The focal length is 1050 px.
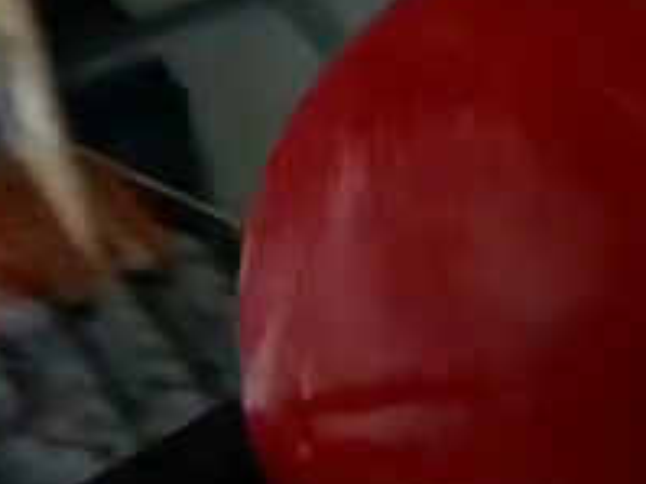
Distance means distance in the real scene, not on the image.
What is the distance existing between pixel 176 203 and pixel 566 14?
4815 millimetres

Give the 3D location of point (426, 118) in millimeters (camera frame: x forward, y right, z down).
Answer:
(81, 8, -9)

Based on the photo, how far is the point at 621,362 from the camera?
0.245 feet

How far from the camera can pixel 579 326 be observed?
0.07 m

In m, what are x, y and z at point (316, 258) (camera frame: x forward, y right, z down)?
(0.085, 0.000, 0.001)

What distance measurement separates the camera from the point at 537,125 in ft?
0.25

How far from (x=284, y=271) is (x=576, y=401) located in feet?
0.09

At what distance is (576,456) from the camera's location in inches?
3.03

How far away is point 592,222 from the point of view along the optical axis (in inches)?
2.94

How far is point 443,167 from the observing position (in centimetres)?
7.9

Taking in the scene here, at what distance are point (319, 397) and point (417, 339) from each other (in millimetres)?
11

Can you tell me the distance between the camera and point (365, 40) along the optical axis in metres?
0.09

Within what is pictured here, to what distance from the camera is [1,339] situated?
4.65 meters

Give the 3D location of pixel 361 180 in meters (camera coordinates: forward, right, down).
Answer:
(0.083, 0.003, -0.005)

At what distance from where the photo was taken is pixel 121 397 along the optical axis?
14.372ft

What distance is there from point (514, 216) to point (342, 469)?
2.6 centimetres
